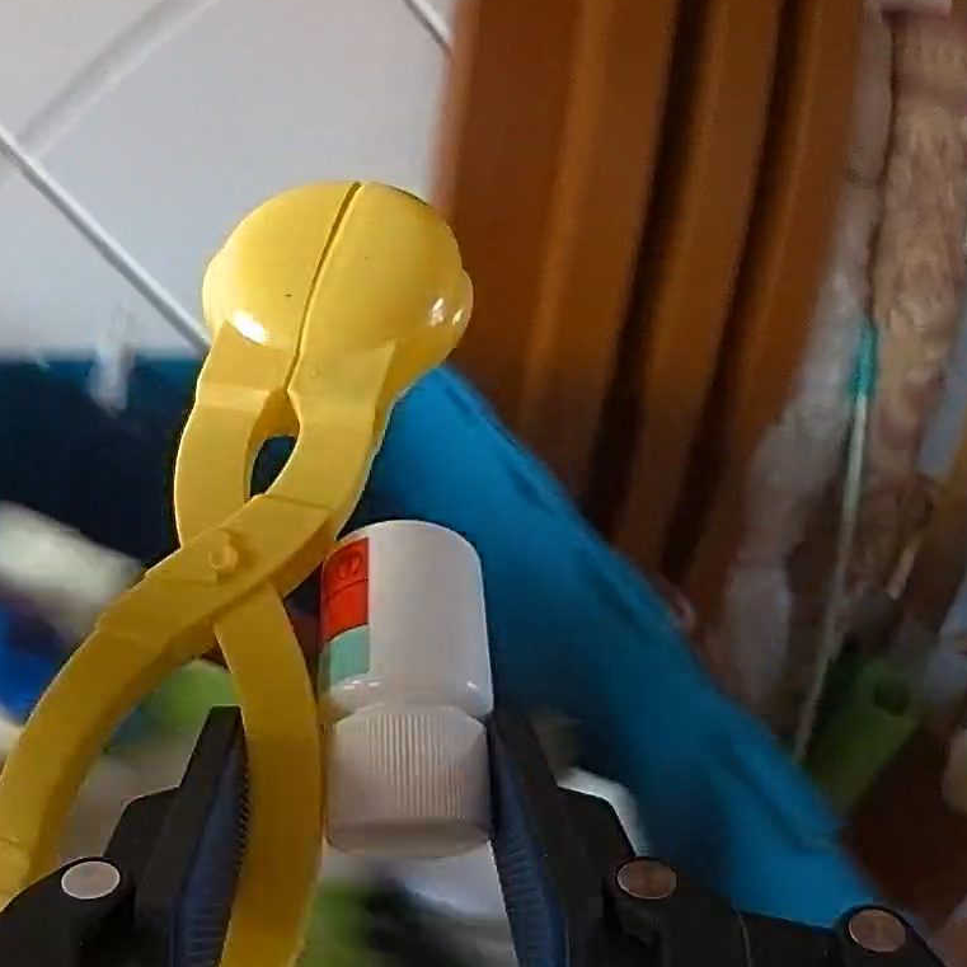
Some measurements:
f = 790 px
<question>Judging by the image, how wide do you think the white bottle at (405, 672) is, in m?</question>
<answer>Close to 0.024 m.</answer>
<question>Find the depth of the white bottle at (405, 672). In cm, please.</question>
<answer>It's about 10.8 cm away.</answer>
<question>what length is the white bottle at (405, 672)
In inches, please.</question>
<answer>2.0 in or so.</answer>
